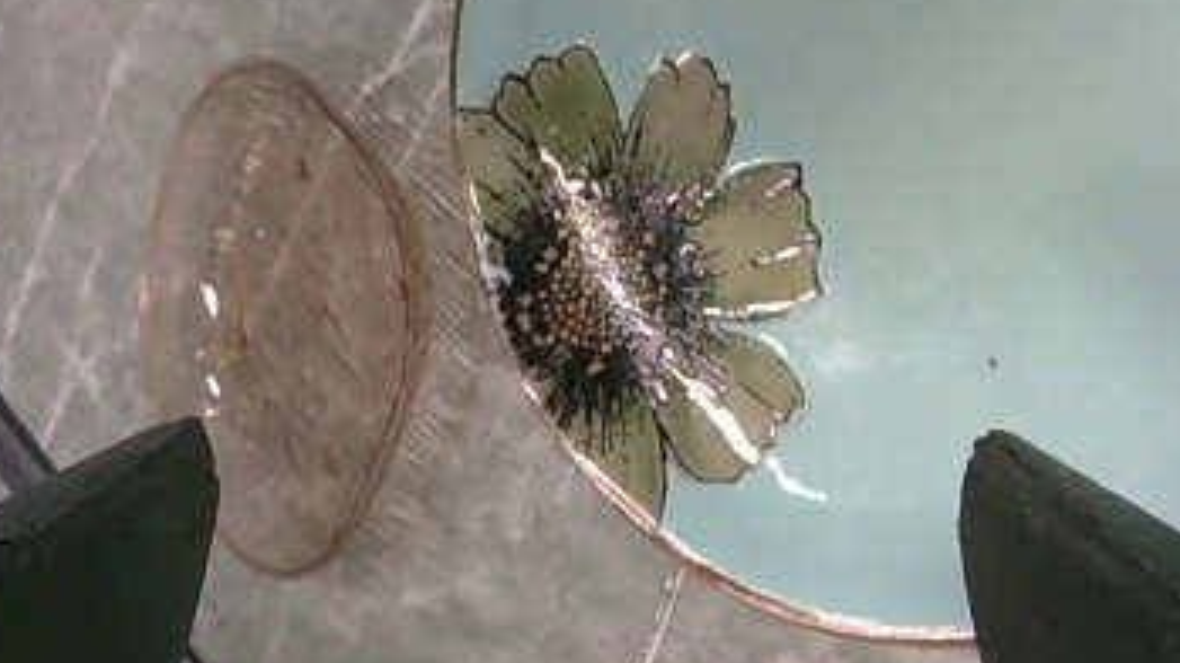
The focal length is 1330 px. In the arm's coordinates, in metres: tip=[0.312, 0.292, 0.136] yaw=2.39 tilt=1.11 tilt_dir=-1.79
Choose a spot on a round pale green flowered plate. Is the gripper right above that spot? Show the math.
Round pale green flowered plate: at (1005, 32)
Spot straight below the gripper: (1029, 409)
Gap right in the picture: about -0.003 m
Gap up in the picture: about 0.062 m
Picture right, in the arm's axes = (cos(yaw), sin(yaw)) = (cos(2.39), sin(2.39)) = (-0.731, 0.683)
Picture up, in the arm's axes = (-sin(yaw), cos(yaw)) = (-0.683, -0.731)
Move = gap right * picture right + gap up * picture up = -0.003 * (-0.731, 0.683) + 0.062 * (-0.683, -0.731) = (-0.040, -0.047) m
Goal = tip + move = (0.312, 0.292) + (-0.040, -0.047) = (0.272, 0.245) m
Length of the move = sqrt((-0.040)^2 + (-0.047)^2) = 0.062 m
Lined up (within 0.02 m)? 0.062 >= 0.02, so no
